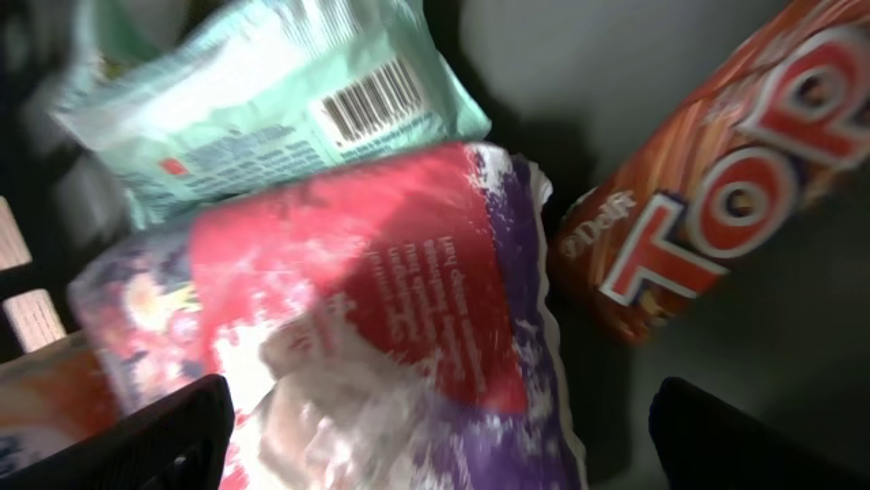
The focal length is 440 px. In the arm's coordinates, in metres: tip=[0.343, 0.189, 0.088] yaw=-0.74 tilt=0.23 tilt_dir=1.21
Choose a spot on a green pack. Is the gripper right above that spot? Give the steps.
Green pack: pixel (306, 86)
Where the gripper would land: (437, 375)
Error right in the image: about -0.034 m
Error up in the image: about 0.067 m
Image right, in the arm's axes = (cos(yaw), sin(yaw)) = (cos(-0.74), sin(-0.74)) = (0.738, -0.674)
Image up, in the arm's axes = (-sin(yaw), cos(yaw)) = (0.674, 0.738)
Move = error right * image right + error up * image up = -0.034 * (0.738, -0.674) + 0.067 * (0.674, 0.738) = (0.020, 0.072) m
Target = tip + move = (0.343, 0.189) + (0.020, 0.072) = (0.363, 0.261) m
Length of the move = sqrt(0.020^2 + 0.072^2) = 0.075 m
Lined up (within 0.02 m)? 0.075 >= 0.02, so no
